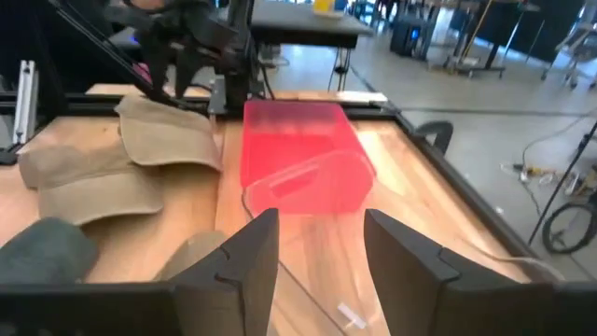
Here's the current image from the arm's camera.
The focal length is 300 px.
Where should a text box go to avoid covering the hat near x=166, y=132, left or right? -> right
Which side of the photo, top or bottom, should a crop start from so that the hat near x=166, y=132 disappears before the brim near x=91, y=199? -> top
